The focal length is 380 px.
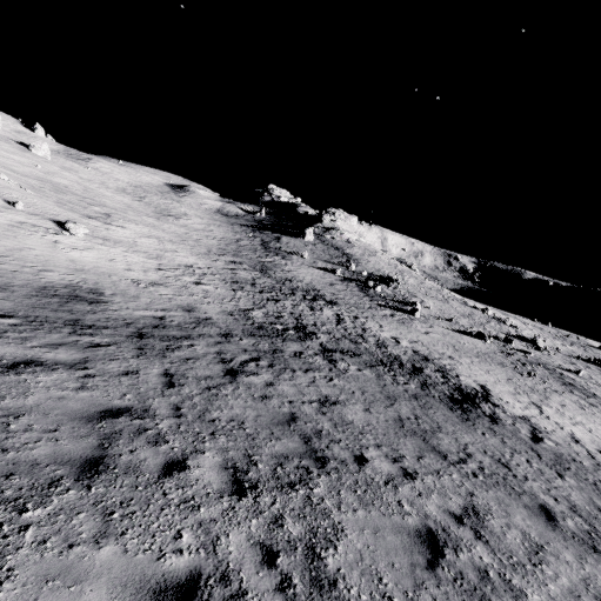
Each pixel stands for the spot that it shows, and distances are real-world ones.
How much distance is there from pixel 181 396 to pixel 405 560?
5.54 metres

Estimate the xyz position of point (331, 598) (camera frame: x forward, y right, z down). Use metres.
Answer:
(4.37, 0.34, 3.37)

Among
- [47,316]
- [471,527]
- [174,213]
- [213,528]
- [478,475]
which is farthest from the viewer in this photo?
[174,213]

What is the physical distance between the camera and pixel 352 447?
344 inches

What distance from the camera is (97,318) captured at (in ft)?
43.8

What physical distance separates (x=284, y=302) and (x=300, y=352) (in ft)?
42.2

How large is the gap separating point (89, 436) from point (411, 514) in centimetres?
554

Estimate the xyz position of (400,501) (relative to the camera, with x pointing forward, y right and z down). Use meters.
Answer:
(7.00, 1.80, 3.64)

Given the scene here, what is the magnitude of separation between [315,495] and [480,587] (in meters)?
2.51

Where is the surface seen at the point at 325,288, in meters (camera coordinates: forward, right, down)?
(45.01, 2.86, -1.40)

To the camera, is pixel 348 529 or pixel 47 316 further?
pixel 47 316

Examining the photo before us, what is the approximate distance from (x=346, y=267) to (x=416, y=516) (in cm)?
6165

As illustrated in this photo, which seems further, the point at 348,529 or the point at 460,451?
the point at 460,451

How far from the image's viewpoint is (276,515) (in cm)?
551

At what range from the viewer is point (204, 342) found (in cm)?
1430

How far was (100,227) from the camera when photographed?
32495 mm

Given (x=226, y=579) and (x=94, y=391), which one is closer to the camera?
(x=226, y=579)

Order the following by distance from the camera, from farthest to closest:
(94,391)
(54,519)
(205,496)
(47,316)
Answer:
1. (47,316)
2. (94,391)
3. (205,496)
4. (54,519)

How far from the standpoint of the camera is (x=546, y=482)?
10.4 m

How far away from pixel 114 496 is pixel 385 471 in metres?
5.41

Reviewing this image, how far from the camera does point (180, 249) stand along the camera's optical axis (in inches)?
1579

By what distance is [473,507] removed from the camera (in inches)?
303

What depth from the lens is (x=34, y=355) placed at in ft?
27.7
